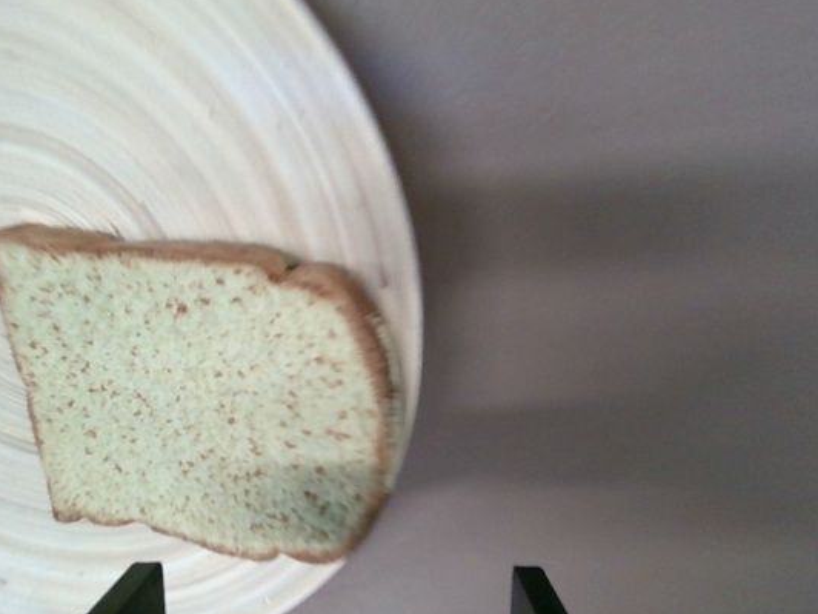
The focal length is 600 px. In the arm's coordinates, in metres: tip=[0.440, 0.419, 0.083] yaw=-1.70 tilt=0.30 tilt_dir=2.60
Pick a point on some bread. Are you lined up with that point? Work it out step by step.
Bread: at (212, 382)
Spot straight below the gripper: (357, 520)
Error right in the image ≈ -0.047 m
Error up in the image ≈ 0.041 m
Image right, in the arm's axes = (cos(yaw), sin(yaw)) = (cos(-1.70), sin(-1.70)) = (-0.129, -0.992)
Image up, in the arm's axes = (-sin(yaw), cos(yaw)) = (0.992, -0.129)
Move = error right × image right + error up × image up = -0.047 × (-0.129, -0.992) + 0.041 × (0.992, -0.129) = (0.047, 0.041) m
New position = tip + move = (0.440, 0.419) + (0.047, 0.041) = (0.487, 0.460) m
Length of the move = √(0.047² + 0.041²) = 0.062 m
Lined up (within 0.02 m)? 0.062 ≥ 0.02, so no
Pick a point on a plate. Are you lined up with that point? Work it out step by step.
Plate: at (140, 114)
Spot straight below the gripper: (357, 520)
Error right in the image ≈ -0.071 m
Error up in the image ≈ 0.120 m
Image right, in the arm's axes = (cos(yaw), sin(yaw)) = (cos(-1.70), sin(-1.70)) = (-0.129, -0.992)
Image up, in the arm's axes = (-sin(yaw), cos(yaw)) = (0.992, -0.129)
Move = error right × image right + error up × image up = -0.071 × (-0.129, -0.992) + 0.120 × (0.992, -0.129) = (0.128, 0.055) m
New position = tip + move = (0.440, 0.419) + (0.128, 0.055) = (0.568, 0.474) m
Length of the move = √(0.128² + 0.055²) = 0.139 m
Lined up (within 0.02 m)? 0.139 ≥ 0.02, so no
